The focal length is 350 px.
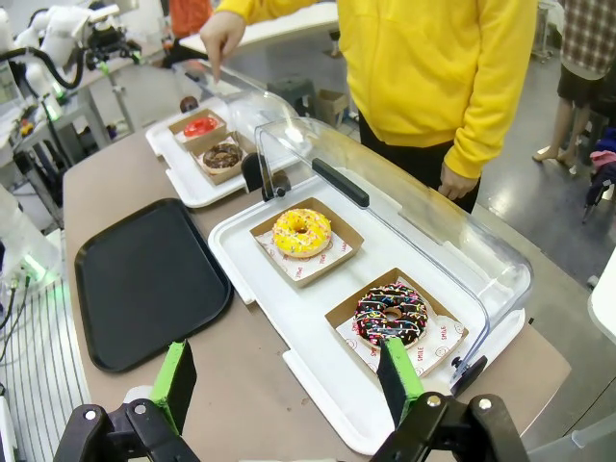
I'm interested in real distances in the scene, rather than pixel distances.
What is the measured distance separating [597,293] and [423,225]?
1.256 ft

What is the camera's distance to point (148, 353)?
1.499 ft

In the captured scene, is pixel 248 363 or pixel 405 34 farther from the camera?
pixel 405 34

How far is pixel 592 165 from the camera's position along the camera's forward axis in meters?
1.647

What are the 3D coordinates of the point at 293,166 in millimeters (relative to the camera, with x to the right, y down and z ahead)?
(-33, -151, 722)

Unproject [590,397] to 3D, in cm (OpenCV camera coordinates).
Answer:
(101.2, 57.5, 85.3)

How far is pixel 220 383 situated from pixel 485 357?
335 mm

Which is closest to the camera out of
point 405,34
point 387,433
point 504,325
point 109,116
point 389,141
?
point 387,433

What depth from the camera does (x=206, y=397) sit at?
414 mm

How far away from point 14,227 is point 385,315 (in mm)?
938

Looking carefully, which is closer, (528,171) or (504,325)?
(504,325)

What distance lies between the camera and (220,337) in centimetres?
47.6

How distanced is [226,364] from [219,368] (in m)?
0.011

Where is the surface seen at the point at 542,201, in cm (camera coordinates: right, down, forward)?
(122.3, -19.0, 153.2)

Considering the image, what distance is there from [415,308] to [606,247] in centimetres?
157.2

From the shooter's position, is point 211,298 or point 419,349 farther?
point 211,298

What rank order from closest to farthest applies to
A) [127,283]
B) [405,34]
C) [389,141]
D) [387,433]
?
[387,433]
[405,34]
[127,283]
[389,141]

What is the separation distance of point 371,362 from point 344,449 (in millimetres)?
114

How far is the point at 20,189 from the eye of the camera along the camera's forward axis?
5.250 feet

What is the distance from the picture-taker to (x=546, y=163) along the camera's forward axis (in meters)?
1.738

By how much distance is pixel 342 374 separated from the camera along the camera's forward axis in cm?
41.4

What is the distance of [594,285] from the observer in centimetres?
114.6

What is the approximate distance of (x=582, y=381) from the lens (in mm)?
905
